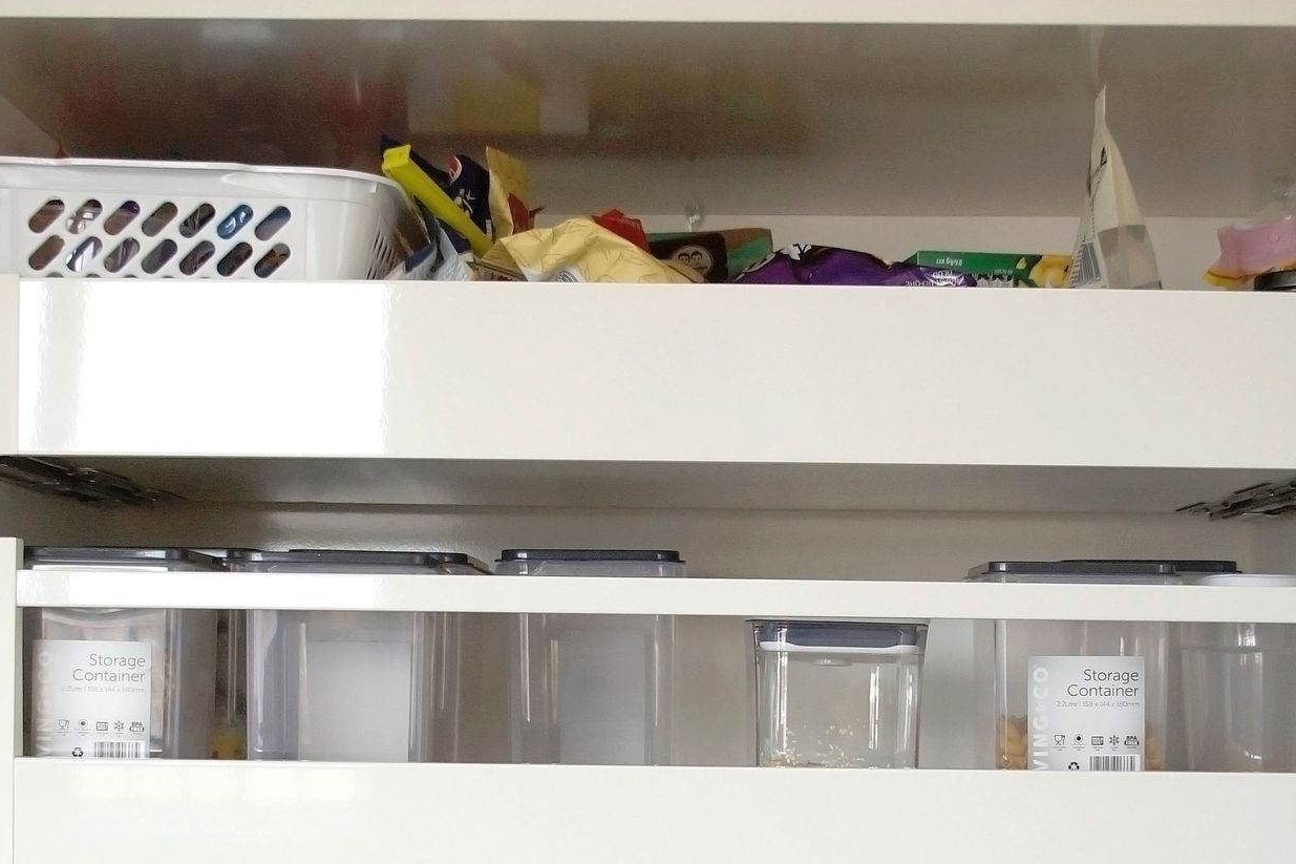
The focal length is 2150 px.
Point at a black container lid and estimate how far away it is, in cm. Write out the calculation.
Pixel: (1106, 568)
Opposite edges: (973, 571), (1233, 565)
Size in the image = √((1233 - 973)² + (571 - 565)²) = 260 px
True size ≈ 14.6 cm
Distance = focal length · true size / size in the image = 2150 · 14.6 / 260 = 120.7 cm
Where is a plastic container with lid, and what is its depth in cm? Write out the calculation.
Pixel: (1085, 677)
Opposite edges: (1055, 771), (1124, 559)
Size in the image = √((1124 - 1055)² + (771 - 559)²) = 223 px
True size ≈ 12.2 cm
Distance = focal length · true size / size in the image = 2150 · 12.2 / 223 = 117.6 cm
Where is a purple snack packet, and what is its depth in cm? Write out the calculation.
Pixel: (843, 269)
Opposite edges: (735, 280), (970, 274)
Size in the image = √((970 - 735)² + (280 - 274)²) = 235 px
True size ≈ 13.8 cm
Distance = focal length · true size / size in the image = 2150 · 13.8 / 235 = 126.3 cm
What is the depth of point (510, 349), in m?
1.17
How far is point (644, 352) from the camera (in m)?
1.17
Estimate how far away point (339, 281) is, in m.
1.17
